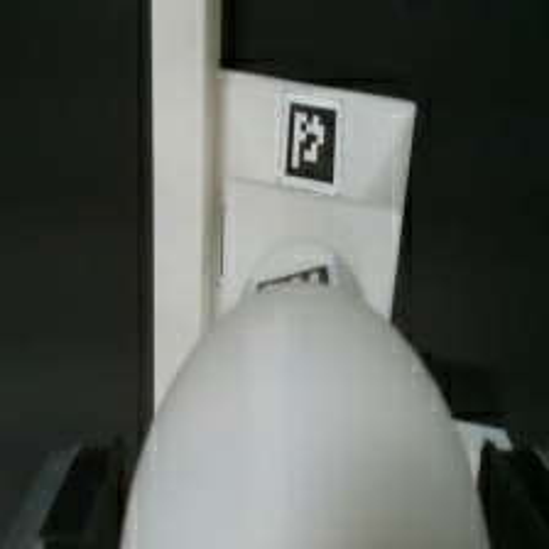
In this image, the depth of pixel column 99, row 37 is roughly 17.7cm.
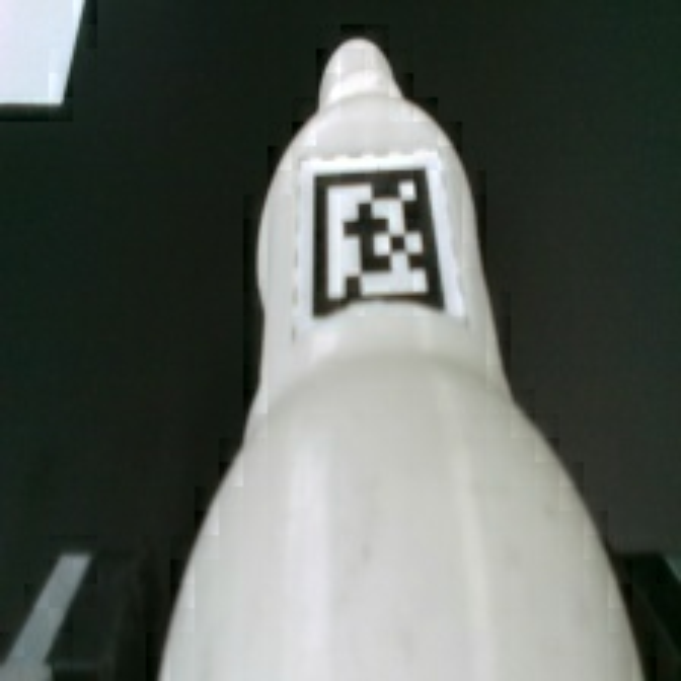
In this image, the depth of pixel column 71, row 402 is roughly 10.9cm.
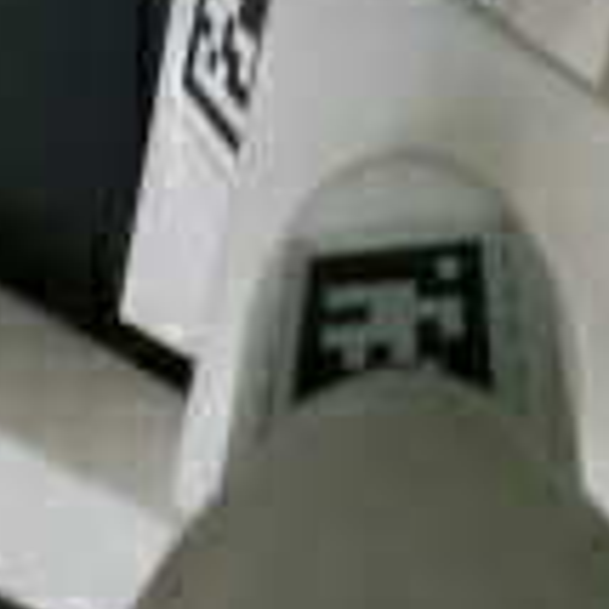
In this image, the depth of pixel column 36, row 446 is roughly 17.5cm.
